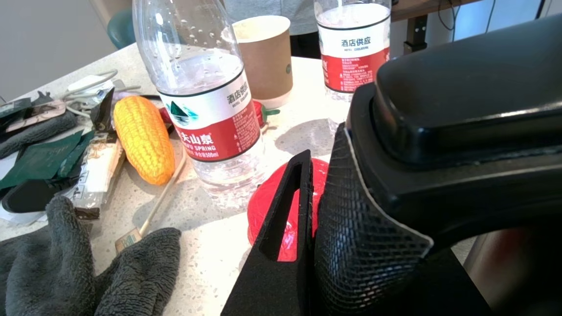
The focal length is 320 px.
(1) Tap the toy corn cob on its right side, camera view. Does the toy corn cob end up closer or farther, relative to the tan paper cup?
Solution: farther
(2) If a robot misplaced the toy corn cob onto the tan paper cup's location, which direction in the image fixes it, right or left?
Solution: left
